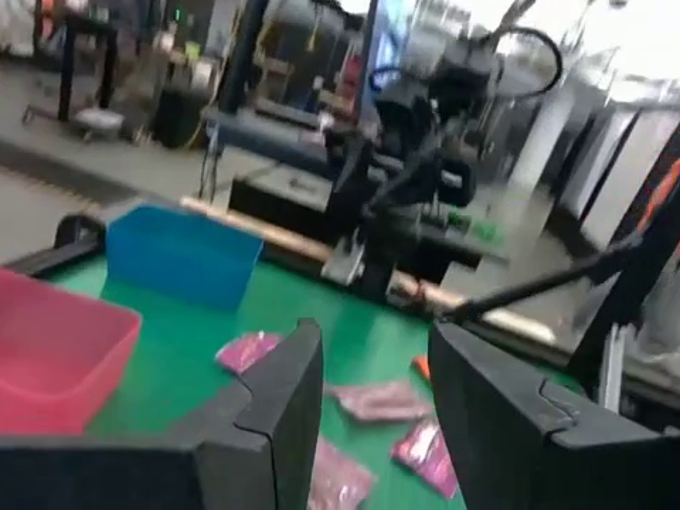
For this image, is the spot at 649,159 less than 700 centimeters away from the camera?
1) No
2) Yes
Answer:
2
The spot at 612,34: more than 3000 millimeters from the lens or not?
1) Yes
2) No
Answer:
1
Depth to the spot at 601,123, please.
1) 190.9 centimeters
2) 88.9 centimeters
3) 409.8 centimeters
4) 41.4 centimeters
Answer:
3
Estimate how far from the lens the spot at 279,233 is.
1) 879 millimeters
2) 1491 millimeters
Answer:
1
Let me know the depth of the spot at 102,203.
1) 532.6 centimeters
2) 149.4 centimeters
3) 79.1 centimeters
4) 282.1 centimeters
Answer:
4
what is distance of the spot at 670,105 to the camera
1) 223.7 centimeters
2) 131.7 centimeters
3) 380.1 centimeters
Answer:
3
